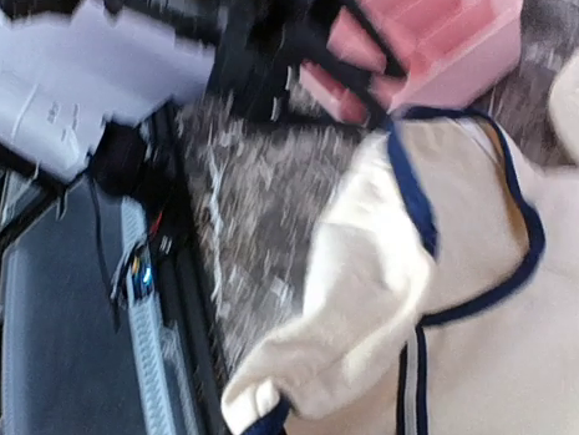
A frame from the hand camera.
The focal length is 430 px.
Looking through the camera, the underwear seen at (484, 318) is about 29.4 cm away.
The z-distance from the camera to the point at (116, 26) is 57.8 cm.
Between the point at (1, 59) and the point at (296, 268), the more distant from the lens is the point at (1, 59).
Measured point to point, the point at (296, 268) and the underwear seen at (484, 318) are 20.5 cm apart.
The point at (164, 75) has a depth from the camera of 68.0 cm.
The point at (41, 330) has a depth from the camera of 61.4 cm.
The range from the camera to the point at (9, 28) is 49.8 cm.
